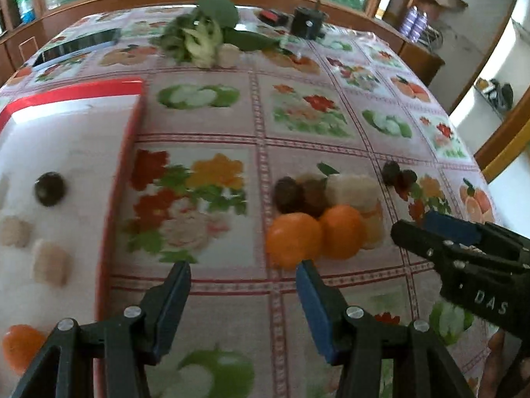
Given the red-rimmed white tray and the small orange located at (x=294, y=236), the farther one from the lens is the red-rimmed white tray.
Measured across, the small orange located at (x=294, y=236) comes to 3.4 centimeters.
